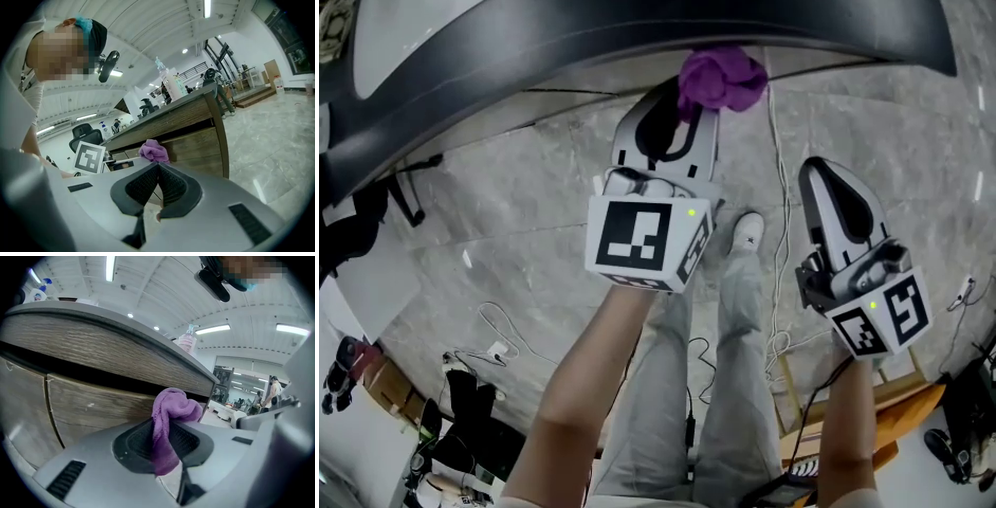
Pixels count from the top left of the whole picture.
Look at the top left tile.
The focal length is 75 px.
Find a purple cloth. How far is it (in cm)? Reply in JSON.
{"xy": [153, 150], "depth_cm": 19.1}
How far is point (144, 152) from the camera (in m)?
0.19
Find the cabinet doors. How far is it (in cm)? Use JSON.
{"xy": [197, 142], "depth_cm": 17.6}
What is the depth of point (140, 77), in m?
2.85
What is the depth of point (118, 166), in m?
0.15
